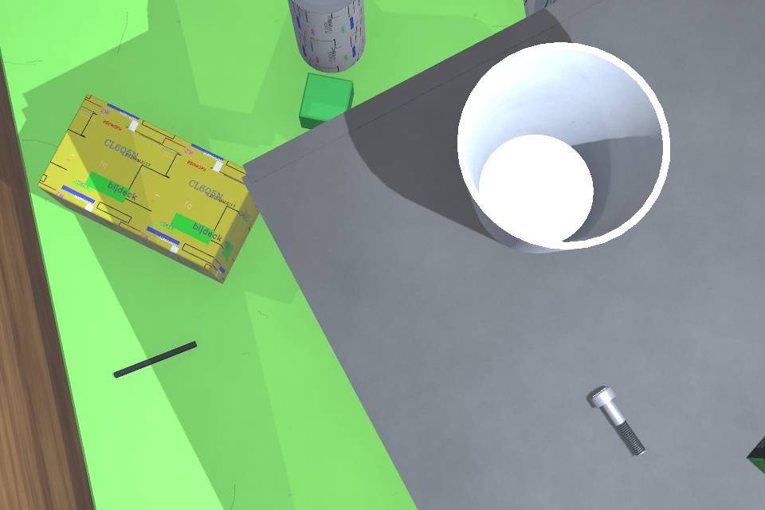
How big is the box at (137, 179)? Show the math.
True size ≈ 14.8 cm
Edges: (61, 142), (248, 233)
Size in pixels = √((248 - 61)² + (233 - 142)²) = 208 px
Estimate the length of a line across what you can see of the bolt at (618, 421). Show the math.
True size ≈ 3.6 cm
Edges: (599, 391), (640, 453)
Size in pixels = √((640 - 599)² + (453 - 391)²) = 74 px
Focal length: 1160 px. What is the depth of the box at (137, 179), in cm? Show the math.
Distance = focal length × true size / size in pixels = 1160 × 14.8 / 208 = 82.5 cm
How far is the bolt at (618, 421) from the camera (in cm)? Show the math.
Distance = focal length × true size / size in pixels = 1160 × 3.6 / 74 = 56.4 cm
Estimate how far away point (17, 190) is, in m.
0.947
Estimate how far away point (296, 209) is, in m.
0.585
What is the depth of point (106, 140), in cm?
81.5
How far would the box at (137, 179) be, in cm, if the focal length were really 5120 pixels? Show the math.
Distance = focal length × true size / size in pixels = 5120 × 14.8 / 208 = 364.3 cm
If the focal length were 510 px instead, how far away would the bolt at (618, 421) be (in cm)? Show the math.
Distance = focal length × true size / size in pixels = 510 × 3.6 / 74 = 24.8 cm
